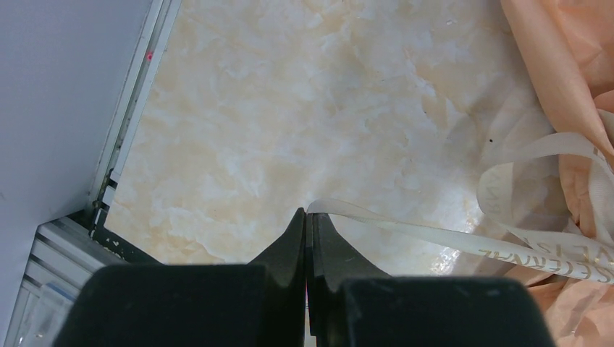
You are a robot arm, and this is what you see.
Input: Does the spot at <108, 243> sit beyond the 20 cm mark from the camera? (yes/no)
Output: Yes.
